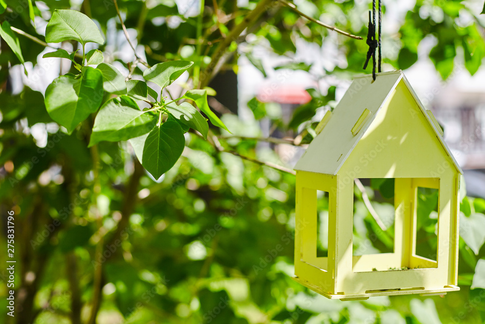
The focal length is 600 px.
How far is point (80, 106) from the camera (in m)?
0.499
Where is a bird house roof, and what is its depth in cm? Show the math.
Pixel: (358, 122)
Edge pixels: (294, 167), (412, 89)
Size in pixels = sqrt((412 - 294)^2 + (167 - 89)^2) = 141 px
Actual size: about 15.5 cm
Depth = focal length * actual size / size in pixels = 600 * 15.5 / 141 = 66.0 cm
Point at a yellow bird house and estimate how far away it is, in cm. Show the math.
Pixel: (366, 154)
Edge pixels: (372, 296), (383, 72)
Size in pixels = sqrt((383 - 372)^2 + (296 - 72)^2) = 224 px
Actual size: about 24.3 cm
Depth = focal length * actual size / size in pixels = 600 * 24.3 / 224 = 65.1 cm
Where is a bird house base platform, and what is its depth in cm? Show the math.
Pixel: (378, 293)
Edge pixels: (292, 278), (458, 290)
Size in pixels = sqrt((458 - 292)^2 + (290 - 278)^2) = 166 px
Actual size: about 17.7 cm
Depth = focal length * actual size / size in pixels = 600 * 17.7 / 166 = 64.0 cm
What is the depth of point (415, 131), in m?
0.641
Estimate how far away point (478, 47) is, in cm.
83.7
